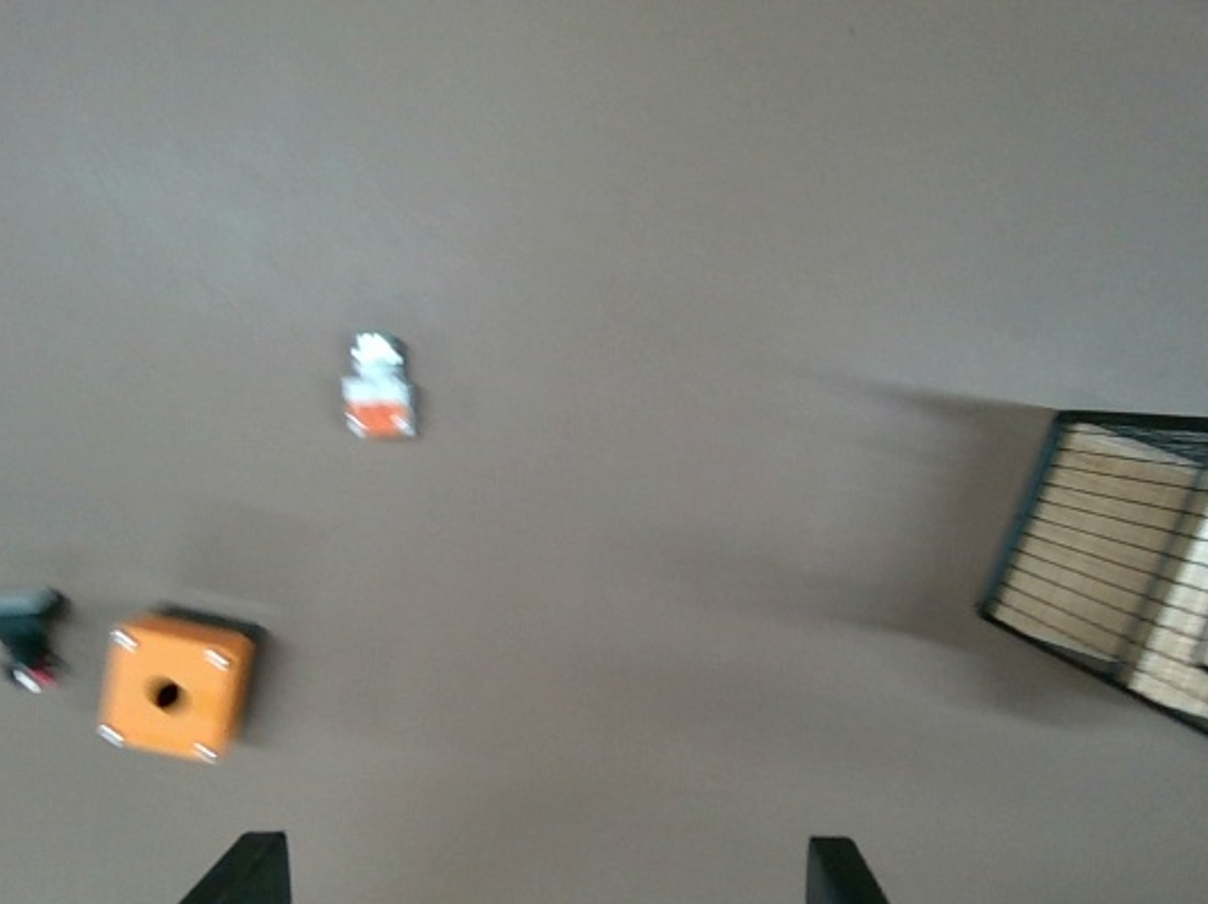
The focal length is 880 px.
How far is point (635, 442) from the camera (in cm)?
60.4
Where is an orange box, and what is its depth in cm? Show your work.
Position in the image: (180, 667)
Opposite edges: (164, 754), (189, 613)
Size in the image = √((189 − 164)² + (754 − 613)²) = 143 px
Real size ≈ 9.2 cm
Distance from the camera = focal length × real size / size in the image = 880 × 9.2 / 143 = 56.6 cm
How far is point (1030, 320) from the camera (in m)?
0.61
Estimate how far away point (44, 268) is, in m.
0.56
